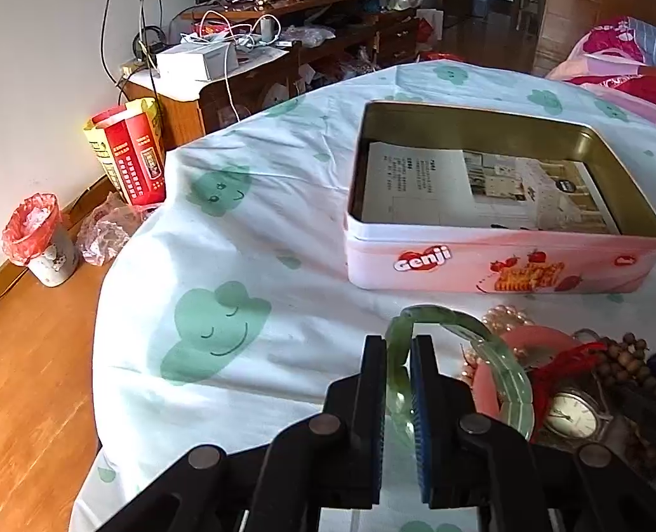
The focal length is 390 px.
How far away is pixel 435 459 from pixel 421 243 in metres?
0.130

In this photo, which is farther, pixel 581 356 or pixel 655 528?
pixel 581 356

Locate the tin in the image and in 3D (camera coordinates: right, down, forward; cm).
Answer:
[491,264], at (8.5, 0.0, 19.2)

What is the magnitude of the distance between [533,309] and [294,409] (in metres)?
0.139

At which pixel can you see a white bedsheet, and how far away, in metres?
[276, 267], 0.219 metres

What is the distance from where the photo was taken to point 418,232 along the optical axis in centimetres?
18.3

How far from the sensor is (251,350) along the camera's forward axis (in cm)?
18.1

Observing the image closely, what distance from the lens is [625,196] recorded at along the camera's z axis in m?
0.215

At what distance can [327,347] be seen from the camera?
184 mm

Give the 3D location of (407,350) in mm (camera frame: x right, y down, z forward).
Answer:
(25, 27, 121)

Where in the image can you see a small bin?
(44, 246)

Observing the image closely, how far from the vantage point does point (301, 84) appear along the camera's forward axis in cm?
136.6

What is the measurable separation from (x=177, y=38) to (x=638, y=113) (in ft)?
4.714

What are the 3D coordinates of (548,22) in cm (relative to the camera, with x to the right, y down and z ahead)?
(159.5, -186.1, 217.7)

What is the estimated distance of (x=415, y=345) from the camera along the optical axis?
0.111 meters

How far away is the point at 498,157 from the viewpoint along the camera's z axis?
0.298 m

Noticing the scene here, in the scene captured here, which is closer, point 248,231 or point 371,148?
point 248,231

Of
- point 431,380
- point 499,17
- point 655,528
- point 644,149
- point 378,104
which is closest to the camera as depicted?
point 655,528

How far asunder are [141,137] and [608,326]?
125.3cm

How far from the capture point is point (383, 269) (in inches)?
8.02
